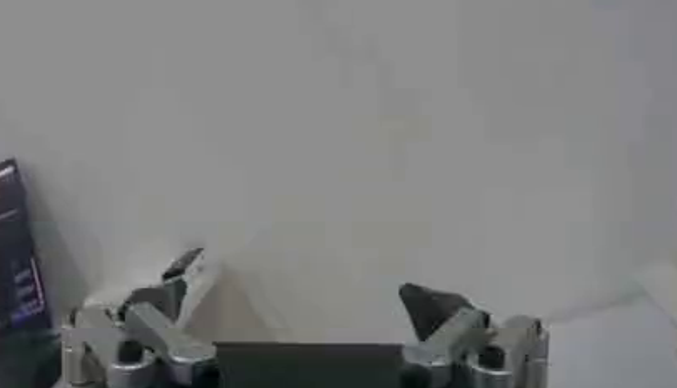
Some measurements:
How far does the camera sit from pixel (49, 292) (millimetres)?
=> 822 mm
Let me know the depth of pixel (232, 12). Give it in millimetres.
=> 684 mm
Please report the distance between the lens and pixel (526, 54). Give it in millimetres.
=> 644 mm
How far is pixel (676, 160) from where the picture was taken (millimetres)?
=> 650 mm
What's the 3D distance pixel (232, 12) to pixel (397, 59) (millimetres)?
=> 219 mm
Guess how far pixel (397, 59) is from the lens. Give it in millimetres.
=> 668 mm
